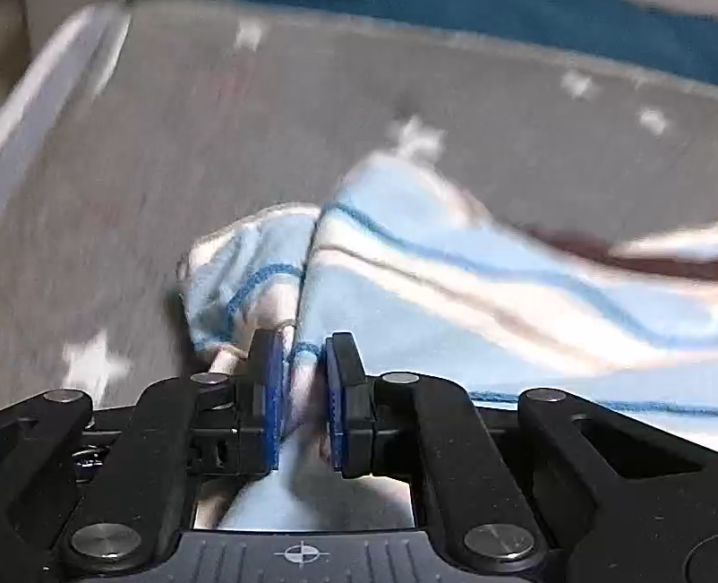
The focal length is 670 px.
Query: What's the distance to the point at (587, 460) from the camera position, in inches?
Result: 3.2 inches.
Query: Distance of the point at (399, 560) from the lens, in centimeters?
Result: 6.6 centimeters.
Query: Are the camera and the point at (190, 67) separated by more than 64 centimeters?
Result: No.
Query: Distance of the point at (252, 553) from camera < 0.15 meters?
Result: Yes.
